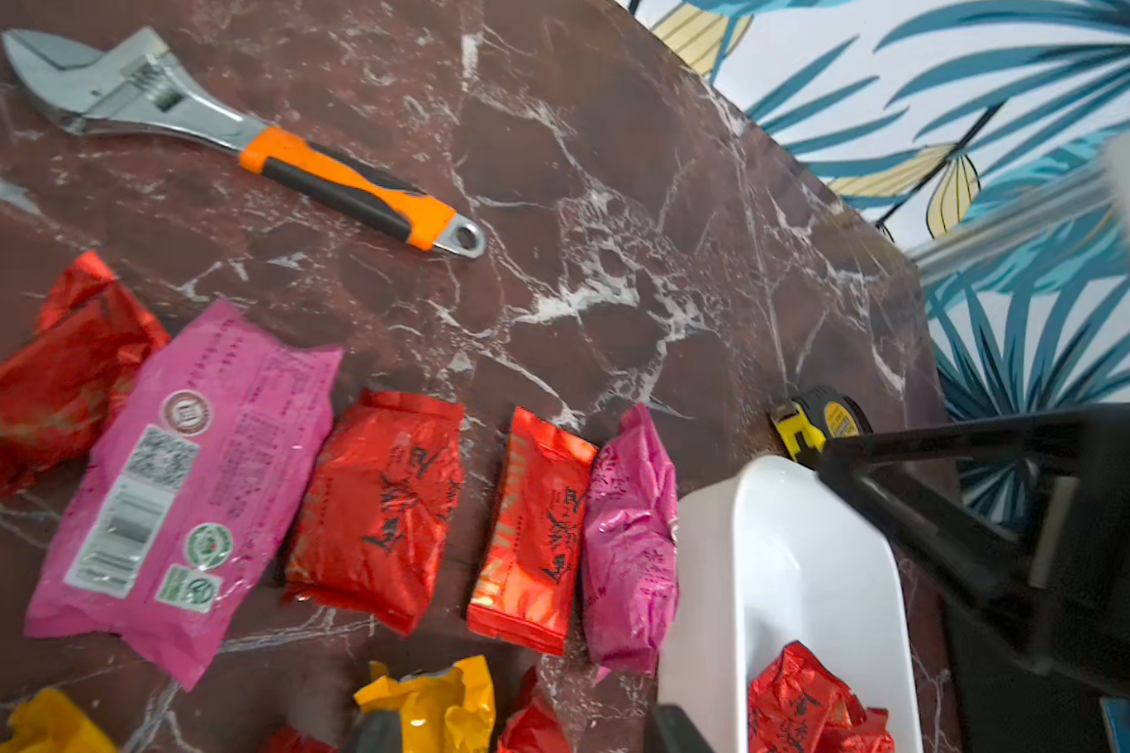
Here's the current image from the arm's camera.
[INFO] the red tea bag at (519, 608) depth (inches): 10.4
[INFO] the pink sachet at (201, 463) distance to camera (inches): 7.5
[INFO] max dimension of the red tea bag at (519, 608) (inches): 4.1
